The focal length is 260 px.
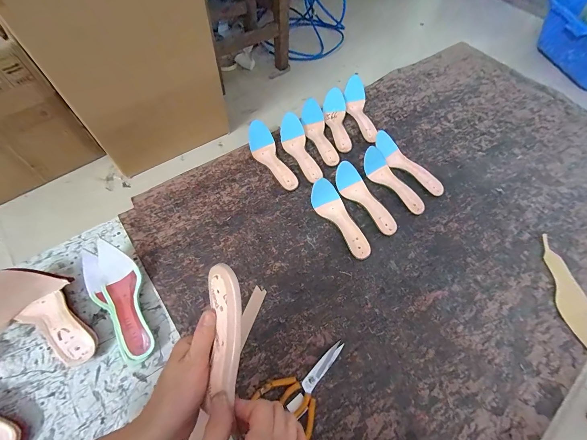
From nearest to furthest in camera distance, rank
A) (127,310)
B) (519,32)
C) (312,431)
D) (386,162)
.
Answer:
1. (312,431)
2. (127,310)
3. (386,162)
4. (519,32)

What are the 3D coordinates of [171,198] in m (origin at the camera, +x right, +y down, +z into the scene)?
(-0.317, -0.057, 0.670)

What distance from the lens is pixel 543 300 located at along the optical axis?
0.598m

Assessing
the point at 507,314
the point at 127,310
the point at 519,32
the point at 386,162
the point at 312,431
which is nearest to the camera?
the point at 312,431

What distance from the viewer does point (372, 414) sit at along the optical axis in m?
0.473

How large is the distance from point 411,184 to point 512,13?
1799mm

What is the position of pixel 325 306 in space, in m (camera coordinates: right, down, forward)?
(0.069, 0.187, 0.562)

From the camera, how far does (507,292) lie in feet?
1.975

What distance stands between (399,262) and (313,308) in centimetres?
23.7

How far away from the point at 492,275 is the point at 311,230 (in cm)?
44.4

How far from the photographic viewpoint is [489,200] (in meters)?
0.728

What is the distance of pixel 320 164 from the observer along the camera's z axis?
29.89 inches

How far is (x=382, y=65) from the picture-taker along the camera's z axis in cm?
193.0

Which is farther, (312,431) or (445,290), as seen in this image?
(445,290)

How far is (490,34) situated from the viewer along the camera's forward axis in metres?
1.715

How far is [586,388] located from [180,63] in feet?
3.614

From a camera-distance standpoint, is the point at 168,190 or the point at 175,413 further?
the point at 168,190

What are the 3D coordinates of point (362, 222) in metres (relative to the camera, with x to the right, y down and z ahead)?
(0.179, 0.007, 0.673)

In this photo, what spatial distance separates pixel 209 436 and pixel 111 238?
0.536 m

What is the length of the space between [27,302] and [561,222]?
126.6 centimetres

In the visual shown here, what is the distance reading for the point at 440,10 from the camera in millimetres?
1691

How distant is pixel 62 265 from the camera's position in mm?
578

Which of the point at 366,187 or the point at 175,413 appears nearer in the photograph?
the point at 175,413
